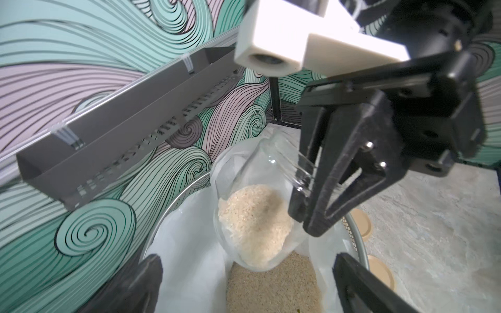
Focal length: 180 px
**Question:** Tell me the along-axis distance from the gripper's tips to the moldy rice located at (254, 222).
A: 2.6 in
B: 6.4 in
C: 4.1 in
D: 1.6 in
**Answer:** A

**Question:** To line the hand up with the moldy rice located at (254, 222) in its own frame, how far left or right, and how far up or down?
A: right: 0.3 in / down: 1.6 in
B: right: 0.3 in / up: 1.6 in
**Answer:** A

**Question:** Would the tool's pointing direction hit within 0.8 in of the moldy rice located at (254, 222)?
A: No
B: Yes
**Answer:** A

